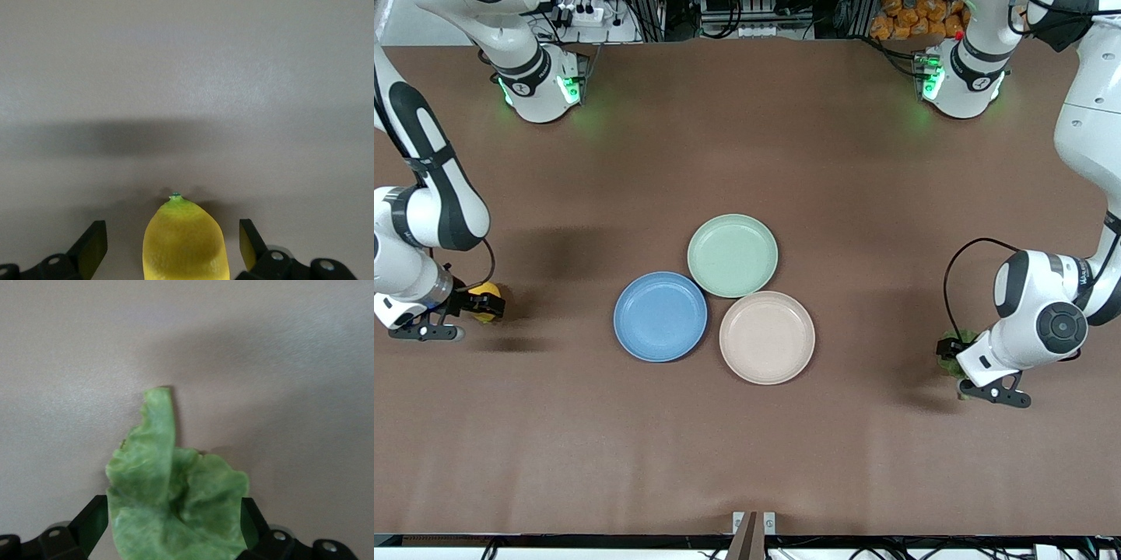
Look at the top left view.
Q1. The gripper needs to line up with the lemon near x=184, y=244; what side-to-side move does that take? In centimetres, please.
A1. 0.8 cm to the right

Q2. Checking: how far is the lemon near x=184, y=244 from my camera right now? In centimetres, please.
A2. 13.6 cm

